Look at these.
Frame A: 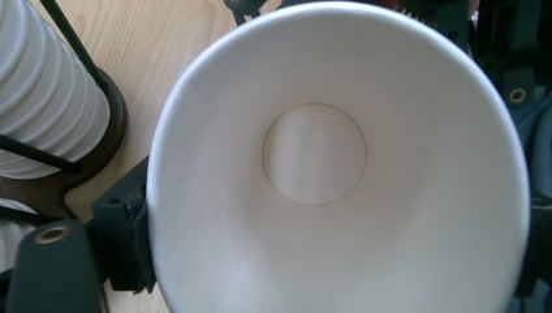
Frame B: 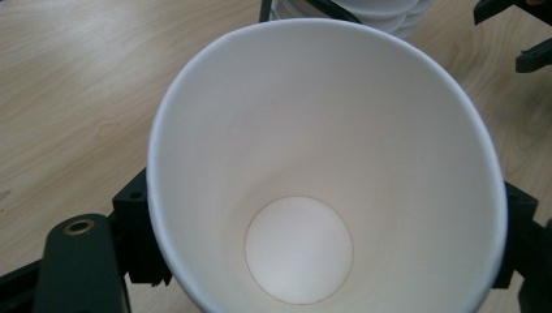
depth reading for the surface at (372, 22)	15.3 cm
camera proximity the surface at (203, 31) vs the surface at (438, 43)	the surface at (203, 31)
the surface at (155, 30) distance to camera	29.1 cm
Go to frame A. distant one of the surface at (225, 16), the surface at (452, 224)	the surface at (225, 16)
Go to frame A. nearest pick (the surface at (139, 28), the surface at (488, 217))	the surface at (488, 217)
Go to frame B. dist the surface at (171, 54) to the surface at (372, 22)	20.3 cm
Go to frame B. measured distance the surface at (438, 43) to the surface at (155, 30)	35.0 cm
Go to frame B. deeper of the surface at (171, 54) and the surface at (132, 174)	the surface at (171, 54)
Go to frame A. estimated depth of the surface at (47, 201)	18.3 cm
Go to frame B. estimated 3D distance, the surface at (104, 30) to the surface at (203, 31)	9.6 cm
